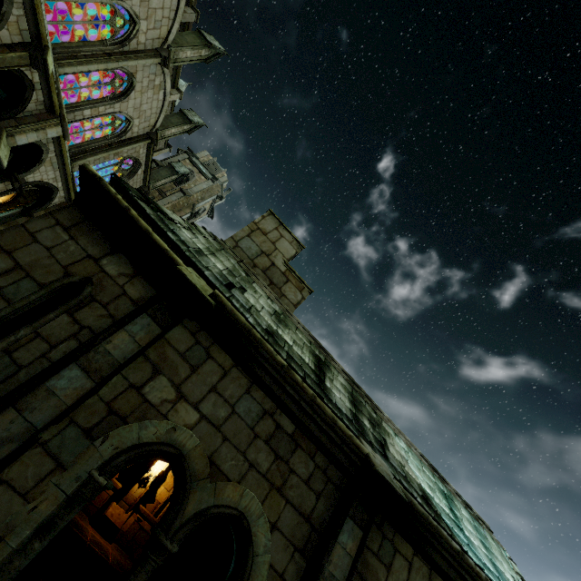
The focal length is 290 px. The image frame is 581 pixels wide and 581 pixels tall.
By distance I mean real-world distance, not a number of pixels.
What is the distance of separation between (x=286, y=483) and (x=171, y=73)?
29.4m

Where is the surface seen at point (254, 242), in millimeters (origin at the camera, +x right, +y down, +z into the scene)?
(-847, -1125, 6859)

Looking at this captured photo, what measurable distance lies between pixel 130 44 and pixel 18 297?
18711mm

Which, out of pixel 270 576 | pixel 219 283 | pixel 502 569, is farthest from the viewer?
pixel 502 569

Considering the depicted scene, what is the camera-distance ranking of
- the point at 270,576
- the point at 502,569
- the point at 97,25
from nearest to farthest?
the point at 270,576
the point at 502,569
the point at 97,25

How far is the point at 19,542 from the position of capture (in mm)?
2484

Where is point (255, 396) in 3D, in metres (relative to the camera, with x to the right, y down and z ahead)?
(-0.47, 1.43, 3.94)

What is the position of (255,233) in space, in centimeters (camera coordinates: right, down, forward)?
(-84, -136, 696)

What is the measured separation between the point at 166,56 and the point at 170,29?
52.1 inches

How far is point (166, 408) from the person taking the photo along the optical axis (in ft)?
11.1

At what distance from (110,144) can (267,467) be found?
23275 mm

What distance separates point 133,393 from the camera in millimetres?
3281

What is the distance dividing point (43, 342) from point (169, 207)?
30.9 m

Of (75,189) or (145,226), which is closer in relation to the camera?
(145,226)

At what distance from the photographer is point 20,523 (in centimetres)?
252

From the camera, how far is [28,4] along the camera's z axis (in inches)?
355

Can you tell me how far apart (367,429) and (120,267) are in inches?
190

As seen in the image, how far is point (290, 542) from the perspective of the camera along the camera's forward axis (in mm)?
3482

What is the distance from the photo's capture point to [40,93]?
37.2ft

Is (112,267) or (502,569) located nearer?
(112,267)

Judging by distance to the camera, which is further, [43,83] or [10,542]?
[43,83]

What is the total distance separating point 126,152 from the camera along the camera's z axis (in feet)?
70.7

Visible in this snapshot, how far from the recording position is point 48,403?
293 centimetres
